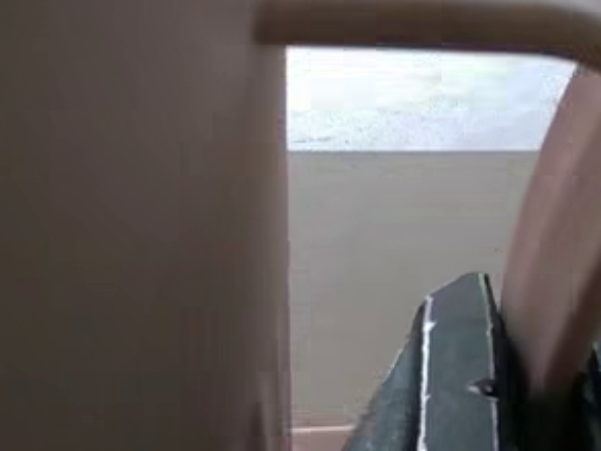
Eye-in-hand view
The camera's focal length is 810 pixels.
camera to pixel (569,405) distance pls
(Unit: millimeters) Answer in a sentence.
It's roughly 68 millimetres from the lens.
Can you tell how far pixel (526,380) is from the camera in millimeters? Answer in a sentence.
It's about 70 millimetres away.
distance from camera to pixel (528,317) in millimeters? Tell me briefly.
Estimated at 70 millimetres.
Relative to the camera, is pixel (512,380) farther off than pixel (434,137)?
no
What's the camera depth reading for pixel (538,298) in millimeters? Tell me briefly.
68 millimetres from the camera.
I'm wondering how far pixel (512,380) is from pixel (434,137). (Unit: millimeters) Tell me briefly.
Just about 107 millimetres.
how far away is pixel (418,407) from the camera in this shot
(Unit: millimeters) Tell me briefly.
66 millimetres from the camera.
